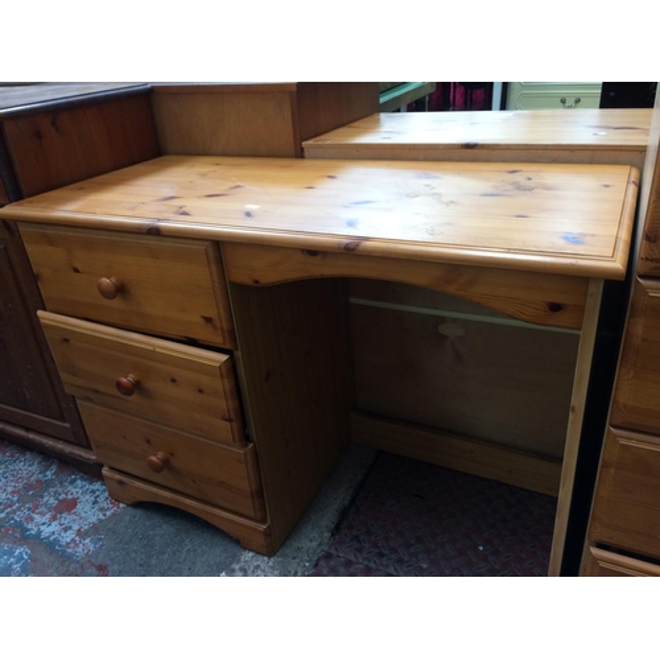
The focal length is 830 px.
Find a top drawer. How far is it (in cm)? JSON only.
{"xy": [133, 281], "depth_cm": 171.1}
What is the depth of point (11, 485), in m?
2.244
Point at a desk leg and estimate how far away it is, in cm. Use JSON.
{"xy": [574, 420], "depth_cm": 146.1}
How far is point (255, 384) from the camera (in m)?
1.761
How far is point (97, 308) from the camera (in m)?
1.805
